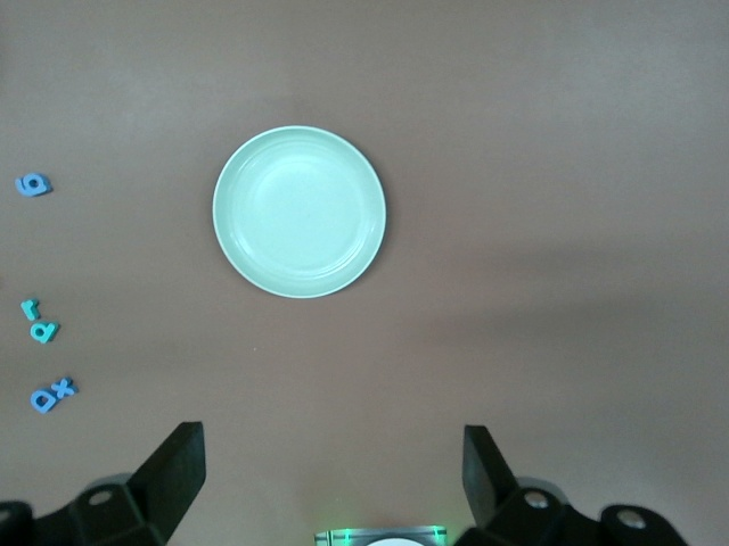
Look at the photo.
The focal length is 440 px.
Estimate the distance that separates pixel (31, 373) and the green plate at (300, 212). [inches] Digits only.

16.9

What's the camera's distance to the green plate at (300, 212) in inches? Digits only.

20.7

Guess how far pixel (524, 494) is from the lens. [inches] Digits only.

4.2

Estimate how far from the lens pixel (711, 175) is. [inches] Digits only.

20.4

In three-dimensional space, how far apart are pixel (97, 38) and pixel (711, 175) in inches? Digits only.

28.4

